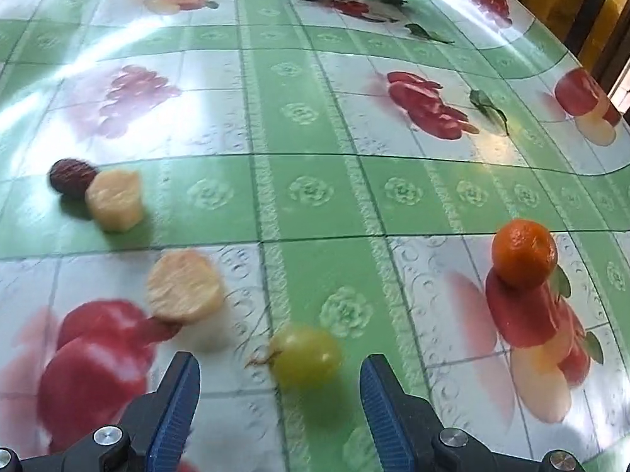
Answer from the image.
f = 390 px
Q1. In the real world, how wide is the green grape at column 305, row 355? Report lengths in metres. Tell me briefly.
A1. The green grape at column 305, row 355: about 0.026 metres.

Q2. The green grape at column 305, row 355 and the orange at column 522, row 245: distance? Report lengths in metres. Answer in a sentence.
A2. It comes to 0.118 metres.

Q3. For the orange at column 522, row 245 and the green grape at column 305, row 355, which is farther from the camera? Answer in a sentence.
A3. The orange lies farther out.

